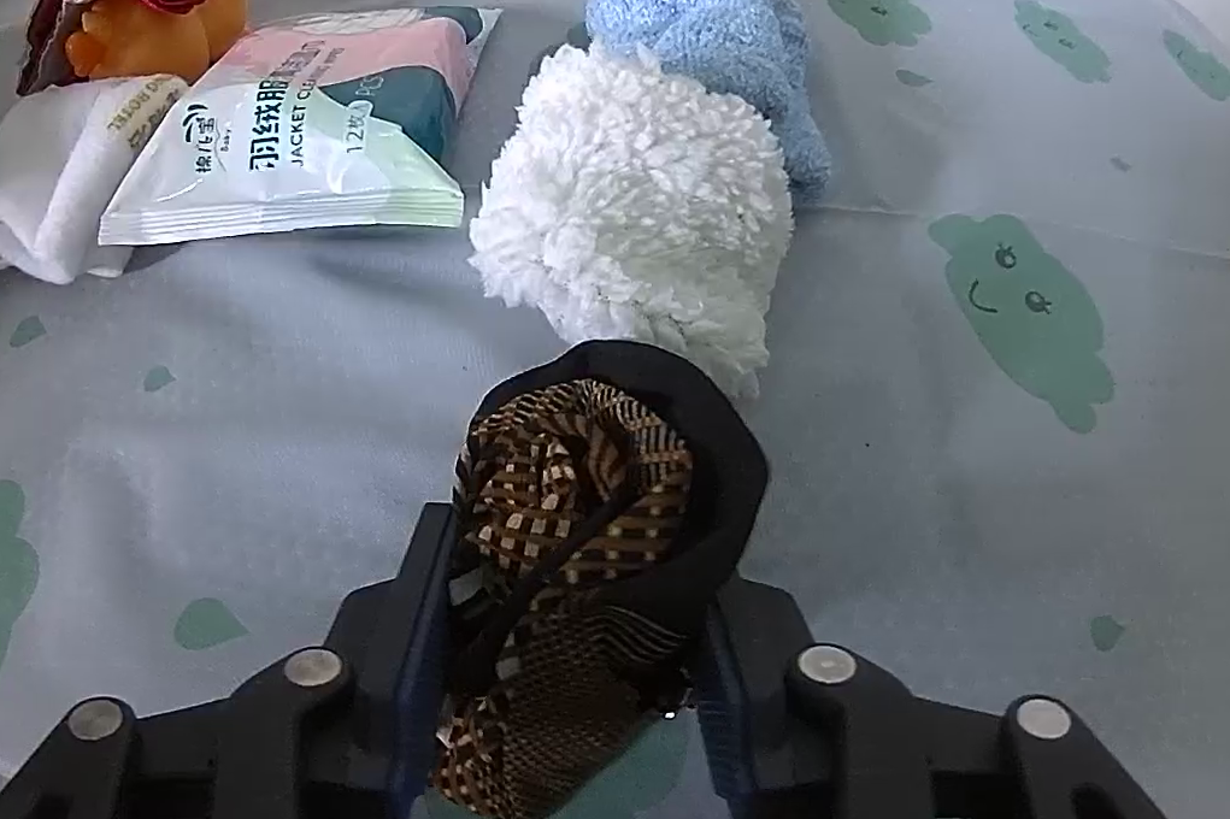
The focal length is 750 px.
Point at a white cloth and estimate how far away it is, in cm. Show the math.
Pixel: (635, 211)
Endpoints: (493, 162), (785, 252)
Apparent size = √((785 - 493)² + (252 - 162)²) = 306 px
Real size ≈ 5.8 cm
Distance from the camera = focal length · real size / apparent size = 750 · 5.8 / 306 = 14.2 cm
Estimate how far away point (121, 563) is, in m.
0.13
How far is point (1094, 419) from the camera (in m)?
0.14
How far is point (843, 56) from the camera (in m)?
0.24
